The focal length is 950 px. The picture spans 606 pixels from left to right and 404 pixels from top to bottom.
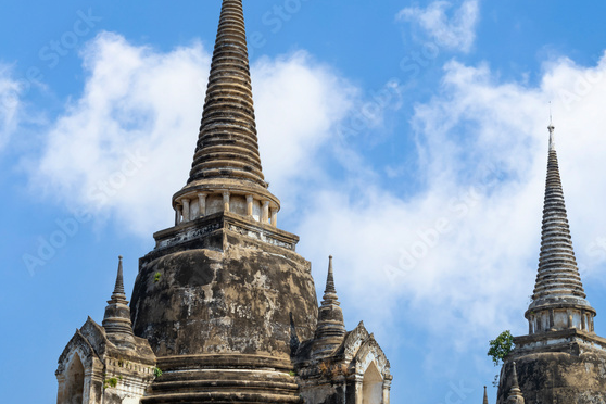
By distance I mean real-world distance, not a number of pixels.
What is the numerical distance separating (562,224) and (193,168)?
667 inches

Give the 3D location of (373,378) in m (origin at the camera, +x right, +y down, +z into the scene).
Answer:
(1.94, 4.90, 26.04)

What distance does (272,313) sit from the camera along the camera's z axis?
26.3 meters

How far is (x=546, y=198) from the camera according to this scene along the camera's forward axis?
3973 cm

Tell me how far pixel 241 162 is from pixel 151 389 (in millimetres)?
7826

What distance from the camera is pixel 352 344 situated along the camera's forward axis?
954 inches

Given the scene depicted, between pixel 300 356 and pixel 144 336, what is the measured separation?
452 cm

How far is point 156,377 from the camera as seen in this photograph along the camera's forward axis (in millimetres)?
25306

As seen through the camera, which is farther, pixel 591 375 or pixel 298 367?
pixel 591 375

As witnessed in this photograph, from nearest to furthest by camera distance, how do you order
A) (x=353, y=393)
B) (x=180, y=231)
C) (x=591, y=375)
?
(x=353, y=393)
(x=180, y=231)
(x=591, y=375)

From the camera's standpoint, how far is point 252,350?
25399 mm

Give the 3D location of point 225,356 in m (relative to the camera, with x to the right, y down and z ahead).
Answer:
(-2.05, 4.08, 24.83)

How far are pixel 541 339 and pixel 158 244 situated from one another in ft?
53.4

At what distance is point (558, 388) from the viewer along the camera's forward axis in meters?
34.7

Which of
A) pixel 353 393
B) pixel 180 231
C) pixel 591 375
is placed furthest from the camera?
pixel 591 375

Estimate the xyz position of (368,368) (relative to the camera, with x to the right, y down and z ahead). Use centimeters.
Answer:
(180, 458, 2578)

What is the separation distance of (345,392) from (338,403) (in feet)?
1.18

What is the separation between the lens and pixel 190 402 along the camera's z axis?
955 inches

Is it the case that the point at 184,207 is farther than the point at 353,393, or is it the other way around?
the point at 184,207

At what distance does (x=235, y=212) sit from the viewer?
1124 inches

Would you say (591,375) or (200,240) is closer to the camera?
(200,240)

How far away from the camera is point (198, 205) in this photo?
28723 mm

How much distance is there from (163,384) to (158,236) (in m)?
5.52
